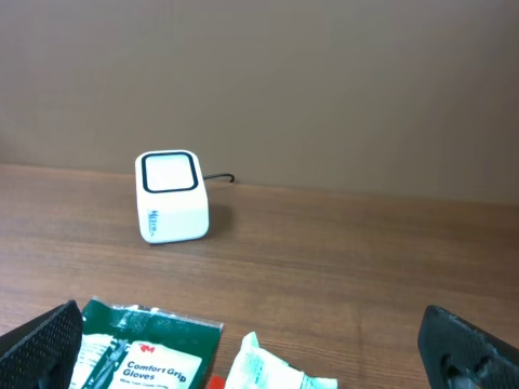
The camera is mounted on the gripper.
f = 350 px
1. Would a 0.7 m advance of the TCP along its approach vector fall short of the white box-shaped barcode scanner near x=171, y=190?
no
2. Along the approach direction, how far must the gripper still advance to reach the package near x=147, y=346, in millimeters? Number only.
143
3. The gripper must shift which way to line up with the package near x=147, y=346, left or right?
left
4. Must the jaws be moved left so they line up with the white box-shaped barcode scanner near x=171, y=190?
yes
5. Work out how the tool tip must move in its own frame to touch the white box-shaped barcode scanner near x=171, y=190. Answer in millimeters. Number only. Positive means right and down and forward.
(-105, 113, 340)
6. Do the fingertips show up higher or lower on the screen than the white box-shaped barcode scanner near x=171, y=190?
lower
